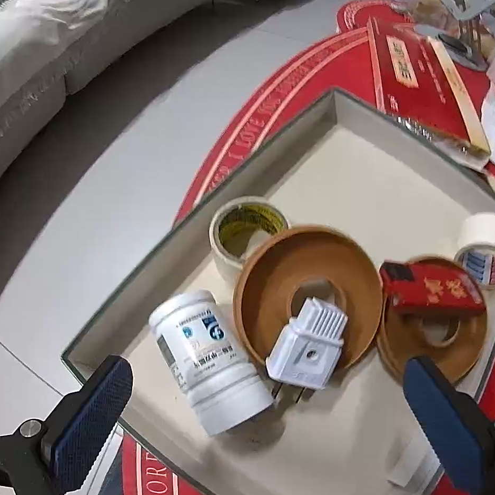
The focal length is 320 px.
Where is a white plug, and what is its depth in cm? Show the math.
Position in the image: (308, 347)
Endpoints: (290, 384), (330, 303)
Size in pixels = √((330 - 290)² + (384 - 303)²) = 90 px
Actual size ≈ 4.3 cm
Depth = focal length · actual size / size in pixels = 320 · 4.3 / 90 = 15.3 cm
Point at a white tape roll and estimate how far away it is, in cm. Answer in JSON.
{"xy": [489, 240], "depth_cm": 17.5}
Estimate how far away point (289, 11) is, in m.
1.243
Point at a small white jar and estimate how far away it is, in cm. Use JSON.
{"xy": [223, 388], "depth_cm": 13.8}
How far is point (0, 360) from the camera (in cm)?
53.0
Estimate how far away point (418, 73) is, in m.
0.299
